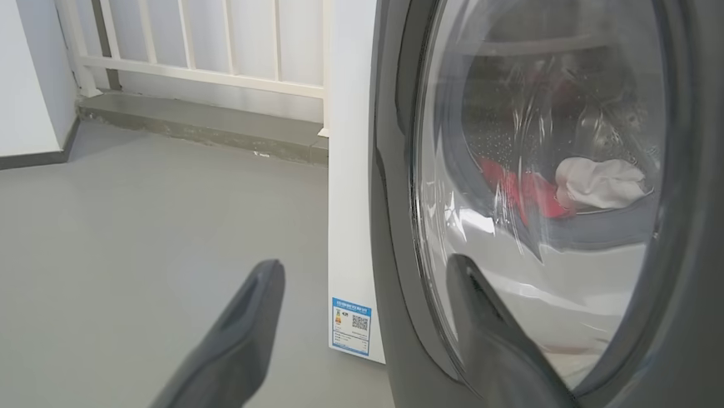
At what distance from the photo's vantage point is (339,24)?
41.3cm

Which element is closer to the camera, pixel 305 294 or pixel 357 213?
pixel 357 213

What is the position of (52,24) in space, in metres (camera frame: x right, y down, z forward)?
(-0.989, -0.574, 1.285)

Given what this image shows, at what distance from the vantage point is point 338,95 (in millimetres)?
450

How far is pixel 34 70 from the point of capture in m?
1.117

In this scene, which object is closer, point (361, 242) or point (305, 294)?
point (361, 242)

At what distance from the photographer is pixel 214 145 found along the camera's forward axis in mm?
1378

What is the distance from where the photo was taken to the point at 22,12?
1.067 metres

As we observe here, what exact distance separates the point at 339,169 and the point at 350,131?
53 mm

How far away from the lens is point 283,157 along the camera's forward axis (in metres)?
1.328

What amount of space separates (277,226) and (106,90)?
3.609 ft

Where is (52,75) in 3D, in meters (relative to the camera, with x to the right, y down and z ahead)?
(-0.955, -0.398, 1.250)

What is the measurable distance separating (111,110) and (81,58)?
0.216m

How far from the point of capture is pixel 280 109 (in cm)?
141.3

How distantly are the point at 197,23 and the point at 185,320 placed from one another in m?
1.001

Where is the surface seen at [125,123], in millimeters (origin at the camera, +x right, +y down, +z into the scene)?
(-856, -290, 1479)

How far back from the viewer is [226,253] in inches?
34.48

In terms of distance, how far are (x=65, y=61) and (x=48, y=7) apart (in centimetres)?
18.5

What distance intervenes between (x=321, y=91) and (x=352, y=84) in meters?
0.875

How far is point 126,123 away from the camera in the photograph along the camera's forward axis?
1.479 m
